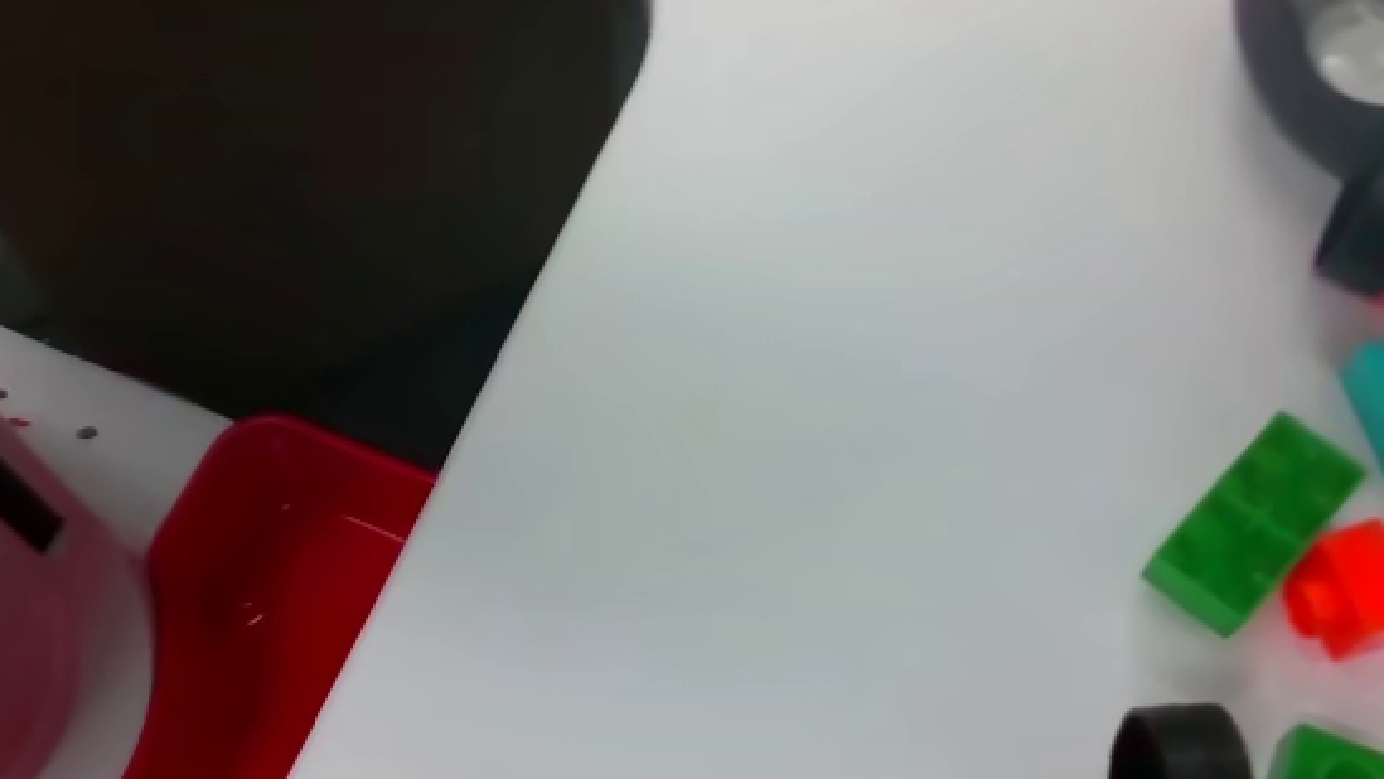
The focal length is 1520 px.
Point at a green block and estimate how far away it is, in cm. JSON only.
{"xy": [1269, 507], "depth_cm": 23.2}
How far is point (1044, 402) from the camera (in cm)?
25.1
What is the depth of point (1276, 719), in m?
0.23
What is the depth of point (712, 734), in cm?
23.4
